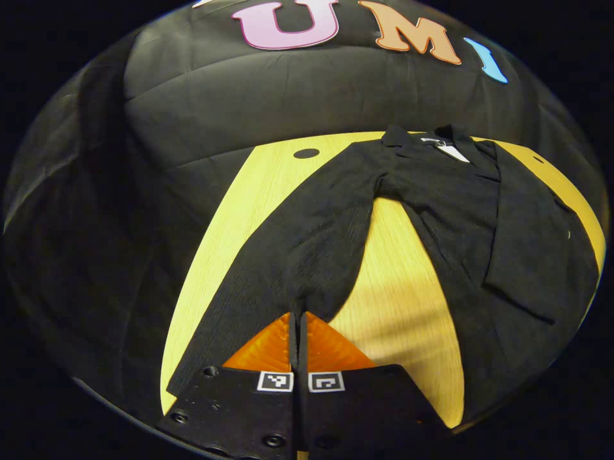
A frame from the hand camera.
distance to the long sleeve at (x=302, y=249) minus distance to the wooden table at (x=398, y=300): 1.8 inches.
deeper of the spot at (x=408, y=354) and the spot at (x=304, y=168): The spot at (x=304, y=168).
the spot at (x=448, y=333) range from camera: 4.2 inches.
the spot at (x=186, y=216) depth: 23.2 inches.
foreground pick, the spot at (x=265, y=80) vs the spot at (x=236, y=138): The spot at (x=265, y=80).
depth reading for the spot at (x=373, y=147): 14.0 inches.
the long sleeve at (x=302, y=249) to the spot at (x=304, y=168) straight line: 8.1 inches.
